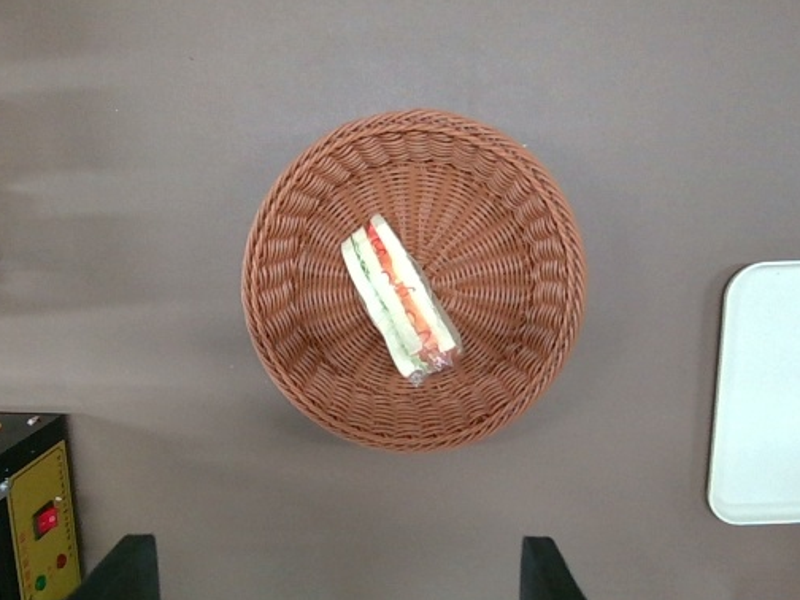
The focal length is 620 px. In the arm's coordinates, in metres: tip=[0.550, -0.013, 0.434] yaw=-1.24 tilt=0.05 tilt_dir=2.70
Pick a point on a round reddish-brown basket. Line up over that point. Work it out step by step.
Round reddish-brown basket: at (513, 388)
Where the gripper would land: (384, 334)
Offset right in the image ~ 0.113 m
Offset up in the image ~ -0.062 m
Image right, in the arm's axes = (cos(yaw), sin(yaw)) = (cos(-1.24), sin(-1.24)) = (0.325, -0.946)
Image up, in the arm's axes = (-sin(yaw), cos(yaw)) = (0.946, 0.325)
Move = offset right * image right + offset up * image up = 0.113 * (0.325, -0.946) + (-0.062) * (0.946, 0.325) = (-0.022, -0.127) m
Goal = tip + move = (0.550, -0.013) + (-0.022, -0.127) = (0.528, -0.140) m
Distance to move = sqrt((-0.022)**2 + (-0.127)**2) = 0.129 m
Lined up already (within 0.02 m)? 0.129 >= 0.02, so no
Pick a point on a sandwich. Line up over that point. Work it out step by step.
Sandwich: at (399, 300)
Where the gripper would land: (384, 334)
Offset right in the image ~ 0.011 m
Offset up in the image ~ 0.025 m
Image right, in the arm's axes = (cos(yaw), sin(yaw)) = (cos(-1.24), sin(-1.24)) = (0.325, -0.946)
Image up, in the arm's axes = (-sin(yaw), cos(yaw)) = (0.946, 0.325)
Move = offset right * image right + offset up * image up = 0.011 * (0.325, -0.946) + 0.025 * (0.946, 0.325) = (0.027, -0.002) m
Goal = tip + move = (0.550, -0.013) + (0.027, -0.002) = (0.577, -0.015) m
Distance to move = sqrt(0.027**2 + (-0.002)**2) = 0.027 m
Lined up already (within 0.02 m)? 0.027 >= 0.02, so no
